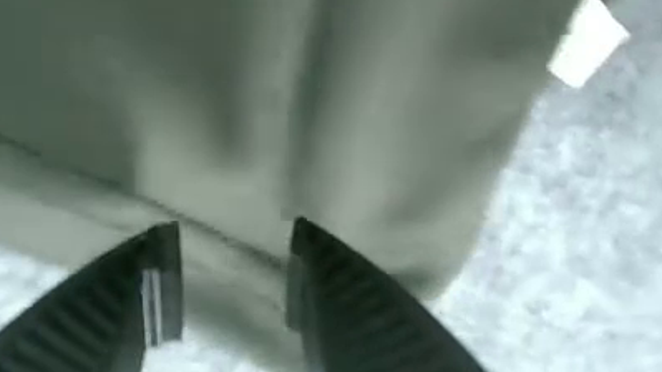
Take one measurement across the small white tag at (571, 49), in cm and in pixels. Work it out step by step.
Real span ≈ 1.6 cm
Edges: (550, 72), (609, 12)
Apparent span = √((609 − 550)² + (72 − 12)²) = 84 px
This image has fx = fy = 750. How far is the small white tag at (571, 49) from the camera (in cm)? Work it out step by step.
Distance from the camera = focal length × real span / apparent span = 750 × 1.6 / 84 = 14.3 cm
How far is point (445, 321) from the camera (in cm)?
17.3
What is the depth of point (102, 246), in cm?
14.8
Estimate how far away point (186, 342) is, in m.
0.16
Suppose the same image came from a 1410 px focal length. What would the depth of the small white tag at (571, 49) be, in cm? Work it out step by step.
Distance from the camera = focal length × real span / apparent span = 1410 × 1.6 / 84 = 26.9 cm
